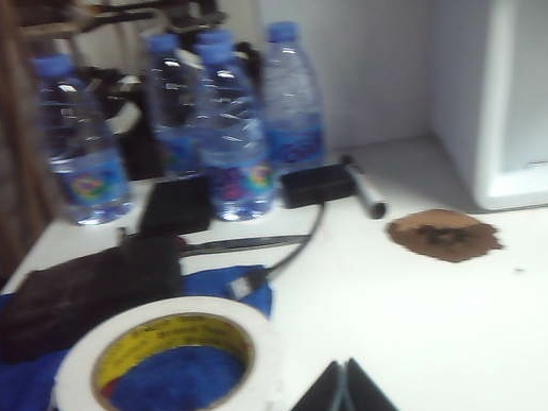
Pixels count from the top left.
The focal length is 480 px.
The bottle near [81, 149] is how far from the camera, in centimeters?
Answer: Somewhere near 46.3 centimeters.
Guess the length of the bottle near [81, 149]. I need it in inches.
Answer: 6.2 inches or so.
